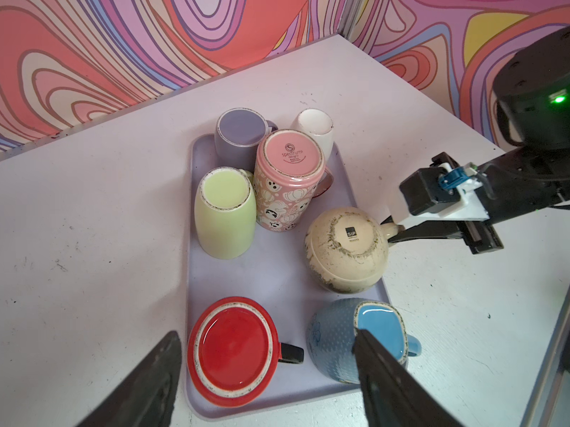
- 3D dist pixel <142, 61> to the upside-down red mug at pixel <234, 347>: 19 inches
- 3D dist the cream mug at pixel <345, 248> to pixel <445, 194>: 5 inches
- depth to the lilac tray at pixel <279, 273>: 13 inches
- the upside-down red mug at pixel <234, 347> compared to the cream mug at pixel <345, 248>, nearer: The upside-down red mug
